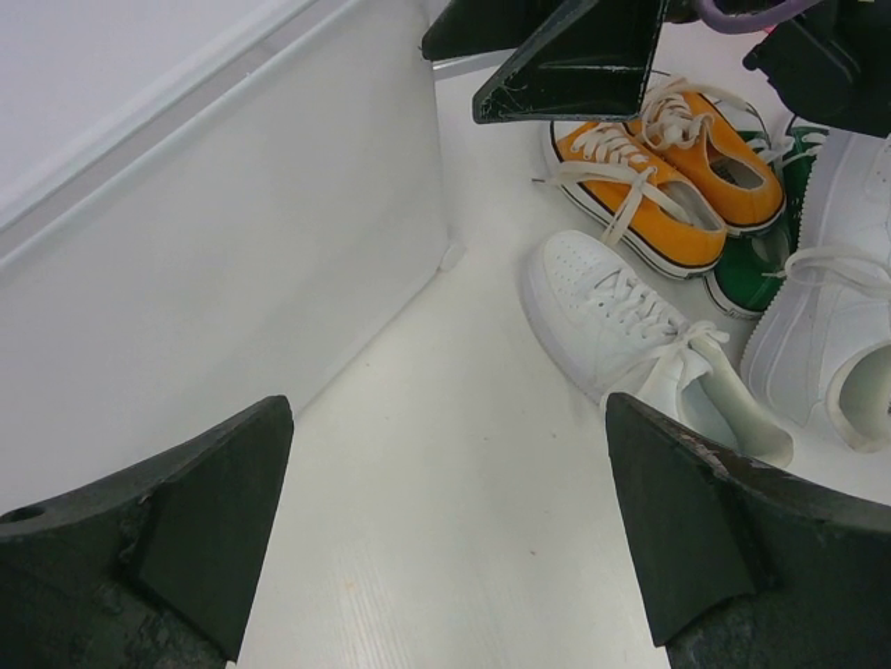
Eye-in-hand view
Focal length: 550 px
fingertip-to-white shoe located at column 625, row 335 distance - 13 inches
